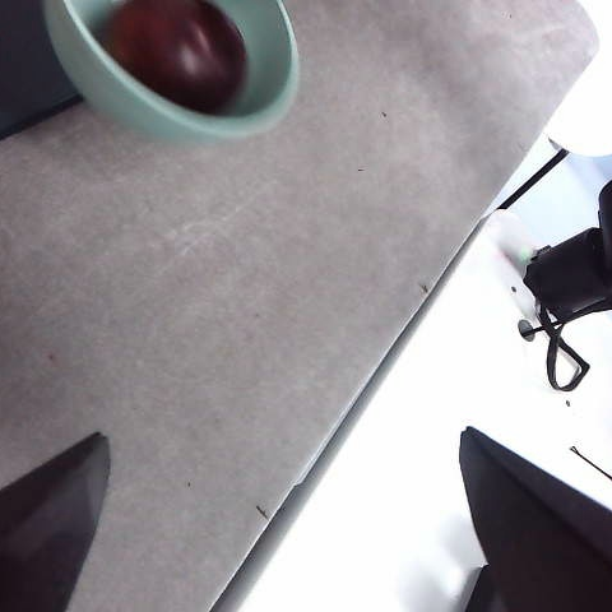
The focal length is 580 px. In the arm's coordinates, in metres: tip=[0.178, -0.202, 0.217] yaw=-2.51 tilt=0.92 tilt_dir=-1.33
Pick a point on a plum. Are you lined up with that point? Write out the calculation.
Plum: at (181, 52)
Spot straight below the gripper: (107, 534)
Offset right in the image ≈ -0.012 m, after correcting for the viewing angle (in raw pixels, the point is right of the landing spot)
Offset up in the image ≈ 0.214 m
Image right, in the arm's axes = (cos(yaw), sin(yaw)) = (cos(-2.51), sin(-2.51)) = (-0.807, -0.590)
Image up, in the arm's axes = (-sin(yaw), cos(yaw)) = (0.590, -0.807)
Move = offset right × image right + offset up × image up = -0.012 × (-0.807, -0.590) + 0.214 × (0.590, -0.807) = (0.136, -0.166) m
Goal = tip + move = (0.178, -0.202) + (0.136, -0.166) = (0.314, -0.368) m
Length of the move = √(0.136² + (-0.166)²) = 0.215 m
Lined up (within 0.02 m)? 0.215 ≥ 0.02, so no
